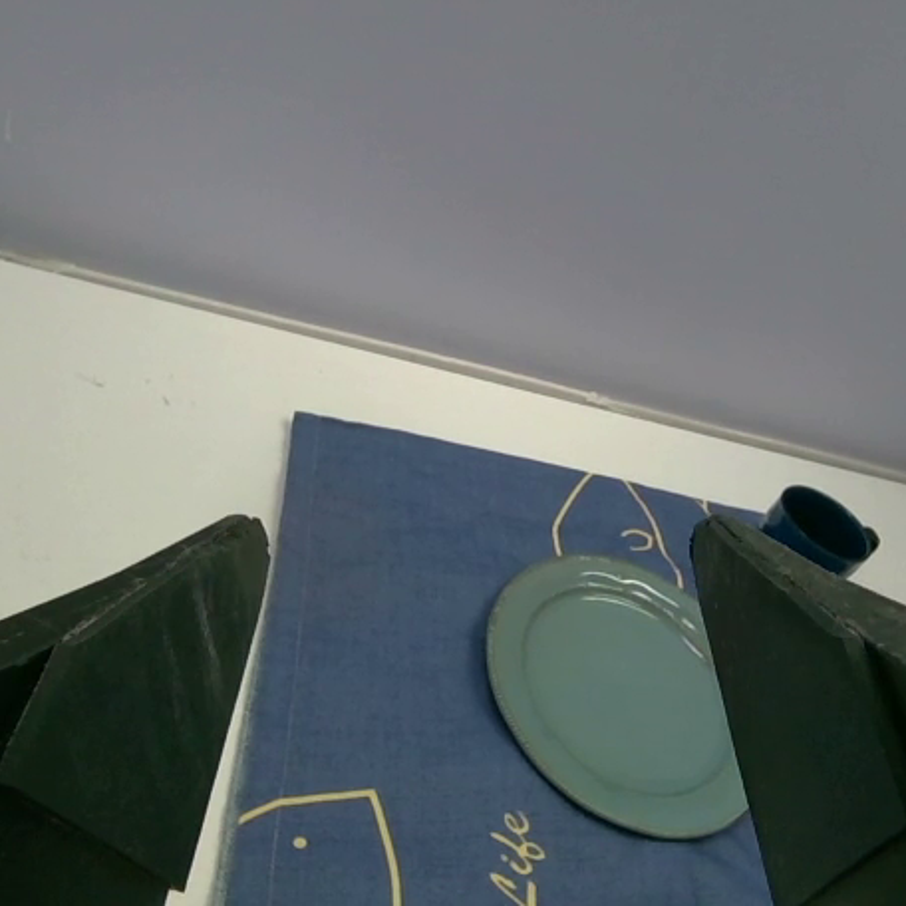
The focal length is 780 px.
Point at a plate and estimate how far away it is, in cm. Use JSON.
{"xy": [614, 692], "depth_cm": 54.4}
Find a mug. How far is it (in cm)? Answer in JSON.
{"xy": [819, 529], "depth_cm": 69.5}
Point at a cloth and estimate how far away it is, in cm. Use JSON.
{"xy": [386, 628], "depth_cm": 51.6}
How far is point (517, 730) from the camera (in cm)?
48.4
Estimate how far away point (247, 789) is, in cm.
40.7
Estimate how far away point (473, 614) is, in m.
0.55
